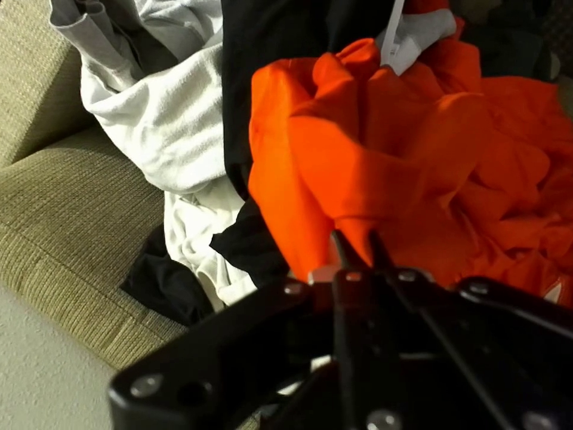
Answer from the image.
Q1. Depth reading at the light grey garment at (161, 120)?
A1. Roughly 48.0 cm.

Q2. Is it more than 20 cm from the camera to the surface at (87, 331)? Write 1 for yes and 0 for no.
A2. 1

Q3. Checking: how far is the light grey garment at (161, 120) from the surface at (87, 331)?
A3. Roughly 30.1 cm.

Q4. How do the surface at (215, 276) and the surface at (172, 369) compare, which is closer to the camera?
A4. The surface at (172, 369).

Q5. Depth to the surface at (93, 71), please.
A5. Roughly 47.6 cm.

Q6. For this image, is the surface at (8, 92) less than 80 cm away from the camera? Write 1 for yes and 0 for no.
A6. 1

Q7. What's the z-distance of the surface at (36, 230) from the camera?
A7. Roughly 55.7 cm.

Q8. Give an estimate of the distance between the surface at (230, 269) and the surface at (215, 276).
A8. Roughly 3.0 cm.

